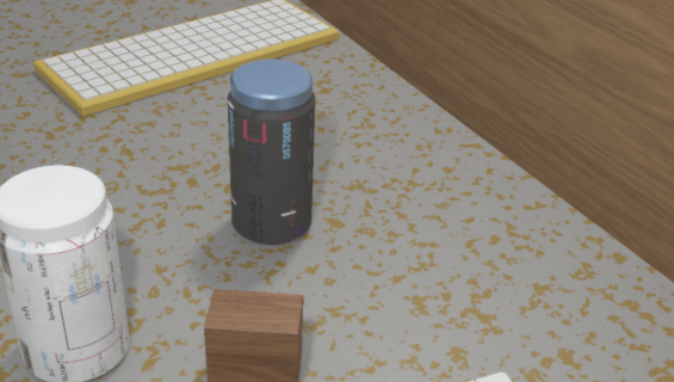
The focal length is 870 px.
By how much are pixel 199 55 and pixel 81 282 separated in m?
0.515

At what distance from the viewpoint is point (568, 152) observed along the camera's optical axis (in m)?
1.096

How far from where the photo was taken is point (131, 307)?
716 millimetres

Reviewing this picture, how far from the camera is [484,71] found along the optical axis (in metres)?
1.199

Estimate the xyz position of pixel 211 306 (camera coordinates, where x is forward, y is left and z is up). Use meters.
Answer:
(0.627, 0.090, -0.083)

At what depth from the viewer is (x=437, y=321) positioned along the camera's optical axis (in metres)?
0.717

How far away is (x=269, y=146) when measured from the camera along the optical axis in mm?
723

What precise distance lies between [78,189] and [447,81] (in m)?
0.781

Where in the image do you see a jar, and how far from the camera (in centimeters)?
(61,272), 58.1 centimeters

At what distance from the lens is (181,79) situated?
3.338 ft

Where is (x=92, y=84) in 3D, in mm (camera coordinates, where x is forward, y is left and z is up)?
(986, 275, 120)

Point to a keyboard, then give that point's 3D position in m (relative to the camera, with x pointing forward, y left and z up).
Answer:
(180, 55), at (1.054, 0.188, 0.163)

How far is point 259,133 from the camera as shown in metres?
0.717

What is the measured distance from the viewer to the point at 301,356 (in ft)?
2.189
